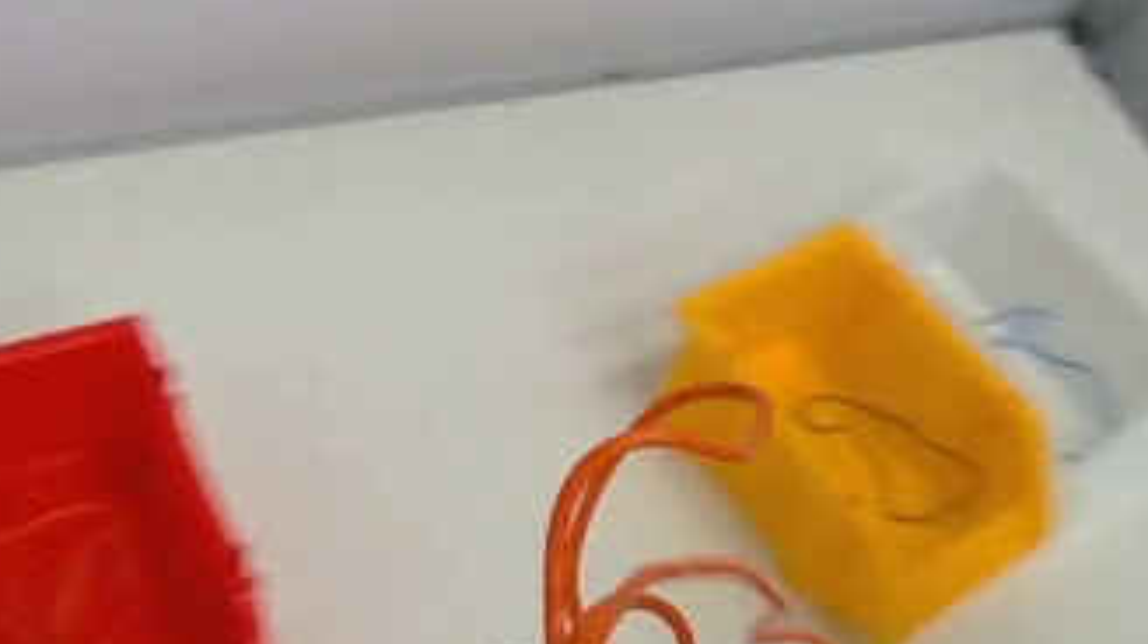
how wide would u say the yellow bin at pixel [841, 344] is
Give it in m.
0.137 m

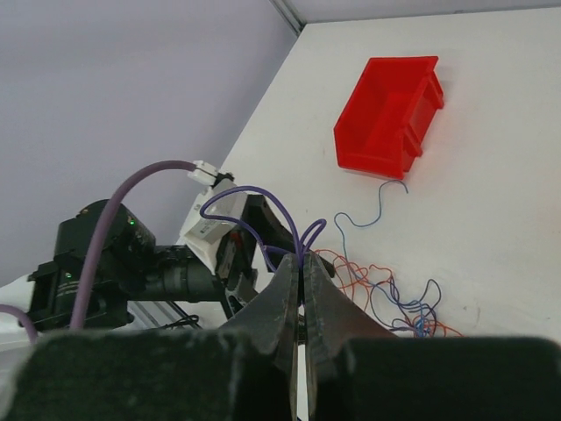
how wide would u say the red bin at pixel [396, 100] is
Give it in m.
0.131 m

